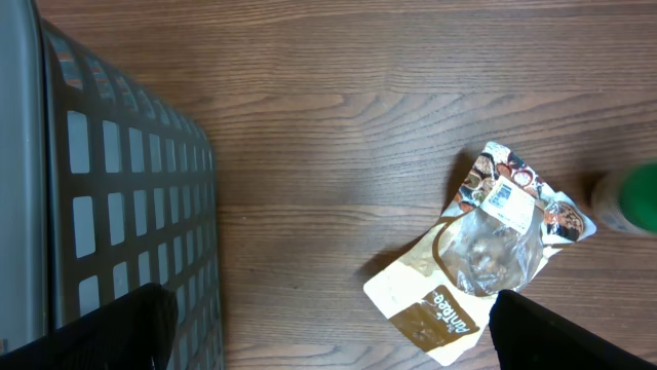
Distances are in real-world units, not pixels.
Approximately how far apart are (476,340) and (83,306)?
34.7 cm

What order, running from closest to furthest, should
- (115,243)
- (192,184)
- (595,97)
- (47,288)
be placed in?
(47,288) < (115,243) < (192,184) < (595,97)

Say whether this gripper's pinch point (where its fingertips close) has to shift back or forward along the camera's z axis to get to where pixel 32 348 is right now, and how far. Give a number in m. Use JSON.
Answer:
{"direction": "back", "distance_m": 0.037}

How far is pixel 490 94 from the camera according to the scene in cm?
36.2

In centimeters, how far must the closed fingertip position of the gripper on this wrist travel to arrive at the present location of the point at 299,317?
31.3

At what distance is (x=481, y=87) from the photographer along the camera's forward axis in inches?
14.26

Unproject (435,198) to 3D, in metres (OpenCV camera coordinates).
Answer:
(0.117, 0.014, 0.370)

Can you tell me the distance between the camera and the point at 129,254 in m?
0.171

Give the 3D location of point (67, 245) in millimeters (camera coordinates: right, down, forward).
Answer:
(-99, 22, 125)

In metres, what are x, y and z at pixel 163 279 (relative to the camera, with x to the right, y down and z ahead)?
(-0.106, 0.059, 0.211)

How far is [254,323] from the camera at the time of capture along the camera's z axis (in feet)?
1.268

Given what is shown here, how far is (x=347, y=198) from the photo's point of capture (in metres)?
0.374

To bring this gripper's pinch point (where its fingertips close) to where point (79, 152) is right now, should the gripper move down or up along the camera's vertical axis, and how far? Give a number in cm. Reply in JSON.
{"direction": "up", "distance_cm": 4.8}

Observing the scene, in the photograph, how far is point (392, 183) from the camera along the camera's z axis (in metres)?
0.371

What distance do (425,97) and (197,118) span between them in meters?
0.256

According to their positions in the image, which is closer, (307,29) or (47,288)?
(47,288)

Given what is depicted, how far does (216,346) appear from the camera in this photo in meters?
0.330

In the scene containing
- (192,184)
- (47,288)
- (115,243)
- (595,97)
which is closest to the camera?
(47,288)

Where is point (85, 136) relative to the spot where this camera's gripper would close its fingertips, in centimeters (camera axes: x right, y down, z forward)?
(-10.2, -5.5, 4.4)

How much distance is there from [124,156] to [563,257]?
1.394 ft

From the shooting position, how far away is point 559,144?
0.361m

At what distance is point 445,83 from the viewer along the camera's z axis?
1.193 ft

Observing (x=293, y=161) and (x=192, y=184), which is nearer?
(x=192, y=184)

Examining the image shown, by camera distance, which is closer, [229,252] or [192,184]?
[192,184]

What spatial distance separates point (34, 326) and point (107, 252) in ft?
0.156

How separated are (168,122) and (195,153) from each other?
0.058 m

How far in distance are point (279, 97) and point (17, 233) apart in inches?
11.49
